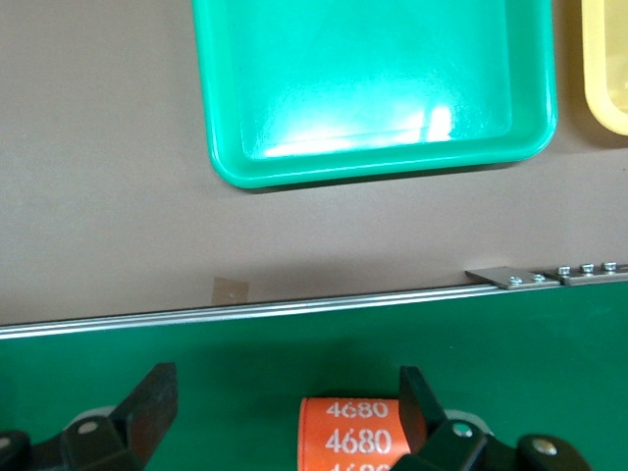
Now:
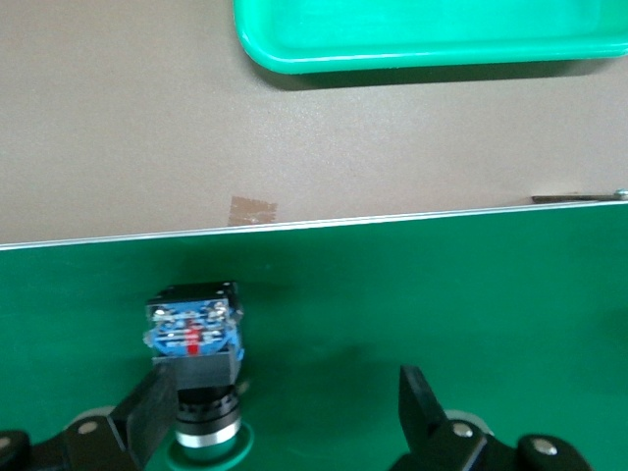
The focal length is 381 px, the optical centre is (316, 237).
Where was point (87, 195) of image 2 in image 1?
[103, 280]
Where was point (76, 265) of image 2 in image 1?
[88, 348]
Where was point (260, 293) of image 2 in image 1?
[221, 369]
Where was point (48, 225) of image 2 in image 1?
[75, 303]
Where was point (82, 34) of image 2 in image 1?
[99, 159]
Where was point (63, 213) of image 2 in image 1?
[85, 294]
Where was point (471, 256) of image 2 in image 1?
[385, 339]
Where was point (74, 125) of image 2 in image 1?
[93, 226]
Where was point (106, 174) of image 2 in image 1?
[117, 263]
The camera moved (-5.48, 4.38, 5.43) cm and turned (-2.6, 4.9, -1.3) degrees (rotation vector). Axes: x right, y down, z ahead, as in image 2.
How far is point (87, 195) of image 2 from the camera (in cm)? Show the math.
In image 1: (103, 280)
Lens distortion: small
Corrected for the turn = (103, 280) rotated by (2.6, -4.9, 1.3) degrees = (58, 259)
Parallax in y = 259 - 195 = 64 px
Pixels from centre = 259 - 237 = 22 px
Depth = (focal length × move down - pixels from centre × move ahead) / parallax = (381 × 4.38 - 22 × 5.43) / 64 = (1668.78 - 119.46) / 64 = 1549.32 / 64 = 24.2 cm
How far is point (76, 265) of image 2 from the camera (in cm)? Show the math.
In image 1: (88, 348)
Lens distortion: small
Corrected for the turn = (88, 348) rotated by (2.6, -4.9, 1.3) degrees = (42, 329)
Parallax in y = 329 - 265 = 64 px
Pixels from centre = 329 - 237 = 92 px
Depth = (focal length × move down - pixels from centre × move ahead) / parallax = (381 × 4.38 - 92 × 5.43) / 64 = (1668.78 - 499.56) / 64 = 1169.22 / 64 = 18.3 cm
